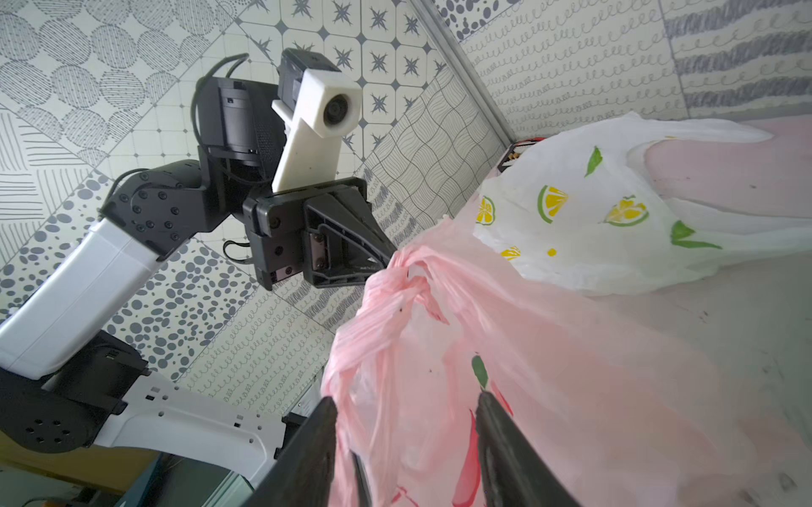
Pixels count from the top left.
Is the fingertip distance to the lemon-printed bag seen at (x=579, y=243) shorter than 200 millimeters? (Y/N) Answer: N.
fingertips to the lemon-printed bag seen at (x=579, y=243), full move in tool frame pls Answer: Right: 222 millimeters, down: 68 millimeters, forward: 263 millimeters.
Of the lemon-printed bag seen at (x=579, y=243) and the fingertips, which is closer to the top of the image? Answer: The lemon-printed bag seen at (x=579, y=243).
